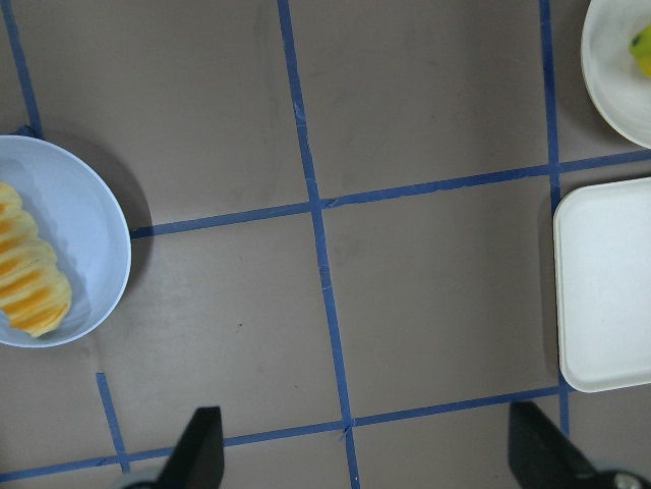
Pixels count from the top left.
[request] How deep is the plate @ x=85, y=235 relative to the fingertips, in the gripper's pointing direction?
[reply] 30.5 centimeters.
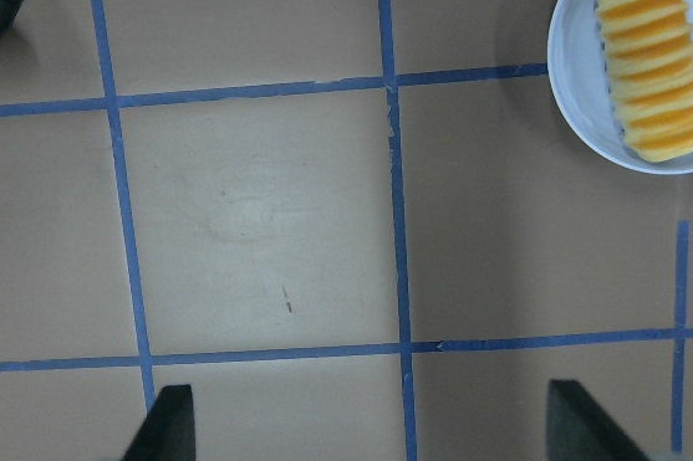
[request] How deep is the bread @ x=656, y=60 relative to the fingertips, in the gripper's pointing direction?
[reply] 28.6 centimeters.
